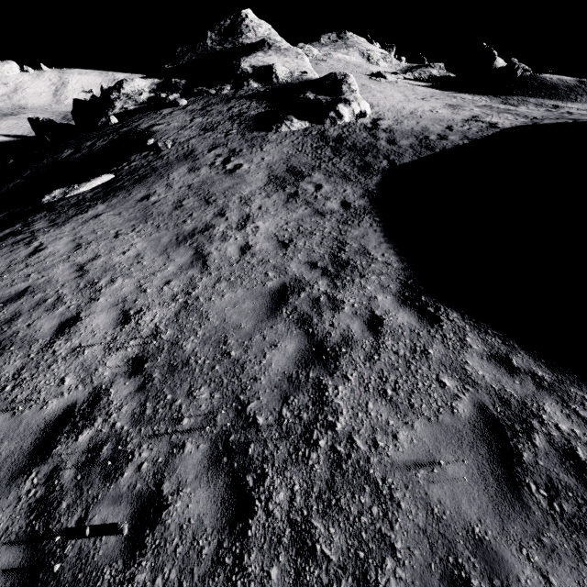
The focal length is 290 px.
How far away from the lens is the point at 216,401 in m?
4.27

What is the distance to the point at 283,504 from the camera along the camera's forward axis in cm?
322

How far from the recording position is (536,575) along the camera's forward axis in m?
2.62

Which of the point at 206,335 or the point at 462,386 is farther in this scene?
the point at 206,335

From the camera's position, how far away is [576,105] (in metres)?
26.9

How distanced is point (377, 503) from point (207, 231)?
7624 mm

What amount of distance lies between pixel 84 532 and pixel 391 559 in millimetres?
3135

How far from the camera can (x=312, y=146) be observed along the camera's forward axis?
608 inches

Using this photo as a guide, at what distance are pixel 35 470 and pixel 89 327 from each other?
254 centimetres

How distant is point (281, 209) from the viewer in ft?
31.8

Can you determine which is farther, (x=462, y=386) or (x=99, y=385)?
(x=99, y=385)

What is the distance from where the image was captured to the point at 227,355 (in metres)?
4.91

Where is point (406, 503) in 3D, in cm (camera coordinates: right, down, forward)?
(120, 223, 312)

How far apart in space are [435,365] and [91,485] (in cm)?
486

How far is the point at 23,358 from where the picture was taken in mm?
5031

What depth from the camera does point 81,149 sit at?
19.1m

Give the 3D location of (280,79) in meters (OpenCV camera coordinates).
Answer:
(-1.22, -19.68, 26.97)

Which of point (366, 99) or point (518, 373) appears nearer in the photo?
point (518, 373)

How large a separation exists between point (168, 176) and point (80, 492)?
12.2m

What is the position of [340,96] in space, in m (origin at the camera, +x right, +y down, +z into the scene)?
(3.10, -12.91, 19.27)

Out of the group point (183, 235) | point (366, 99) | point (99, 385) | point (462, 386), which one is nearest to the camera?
point (462, 386)

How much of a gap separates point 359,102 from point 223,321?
742 inches

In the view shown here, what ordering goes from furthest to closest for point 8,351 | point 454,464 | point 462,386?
1. point 8,351
2. point 462,386
3. point 454,464
